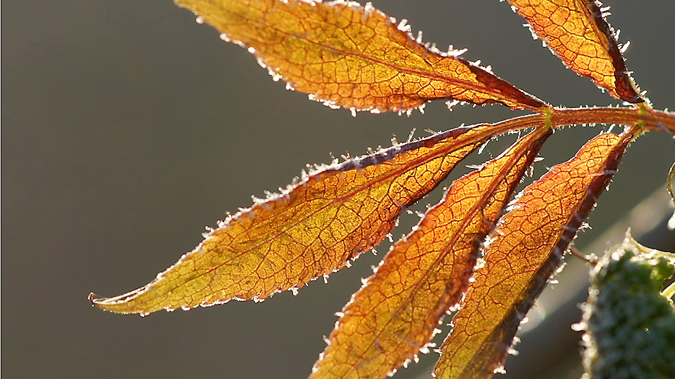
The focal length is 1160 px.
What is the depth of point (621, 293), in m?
0.075
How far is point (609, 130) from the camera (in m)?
0.084
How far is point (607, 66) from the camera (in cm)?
8.4
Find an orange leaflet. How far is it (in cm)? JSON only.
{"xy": [305, 227], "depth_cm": 8.0}
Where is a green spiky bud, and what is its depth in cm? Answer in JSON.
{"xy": [643, 354], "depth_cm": 7.2}
